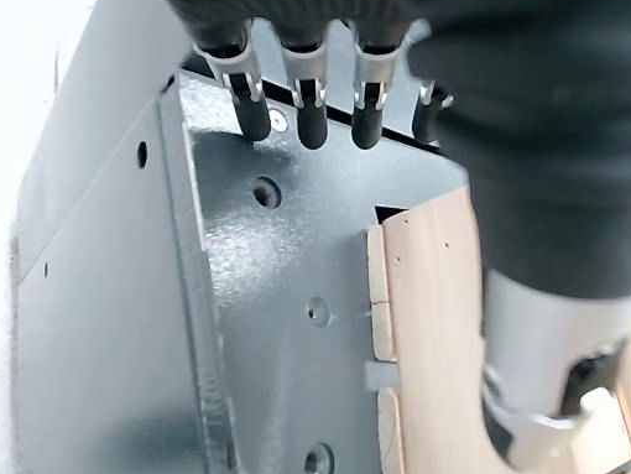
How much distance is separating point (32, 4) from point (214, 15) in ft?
2.00

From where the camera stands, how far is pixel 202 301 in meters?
0.14

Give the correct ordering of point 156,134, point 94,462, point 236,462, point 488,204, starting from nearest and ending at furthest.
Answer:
point 488,204 < point 236,462 < point 156,134 < point 94,462

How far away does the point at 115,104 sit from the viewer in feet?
0.70

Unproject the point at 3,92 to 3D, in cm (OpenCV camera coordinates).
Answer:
(-36.4, -16.8, 49.5)

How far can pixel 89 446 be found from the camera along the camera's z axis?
22.5 centimetres

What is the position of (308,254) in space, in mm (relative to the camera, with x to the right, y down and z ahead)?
(-3, 8, 170)

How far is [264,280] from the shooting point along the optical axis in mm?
152

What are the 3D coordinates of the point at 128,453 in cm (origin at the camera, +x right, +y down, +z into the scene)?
(-8.6, 10.0, 18.1)

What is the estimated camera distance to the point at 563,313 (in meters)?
0.06

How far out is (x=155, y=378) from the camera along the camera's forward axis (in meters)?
0.16

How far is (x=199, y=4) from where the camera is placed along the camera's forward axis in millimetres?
82

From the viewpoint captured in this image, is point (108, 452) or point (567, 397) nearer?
point (567, 397)

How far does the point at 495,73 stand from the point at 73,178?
28.3 centimetres

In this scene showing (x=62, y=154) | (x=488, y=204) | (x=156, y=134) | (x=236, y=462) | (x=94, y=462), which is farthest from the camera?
(x=62, y=154)

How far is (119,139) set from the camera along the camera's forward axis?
20.7cm

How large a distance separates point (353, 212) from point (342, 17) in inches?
4.77

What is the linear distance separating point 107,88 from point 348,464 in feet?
0.74

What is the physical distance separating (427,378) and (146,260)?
0.425 feet

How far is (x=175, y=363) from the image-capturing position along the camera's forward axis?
5.91 inches

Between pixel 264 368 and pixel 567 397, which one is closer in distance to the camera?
pixel 567 397

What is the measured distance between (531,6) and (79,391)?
284 millimetres
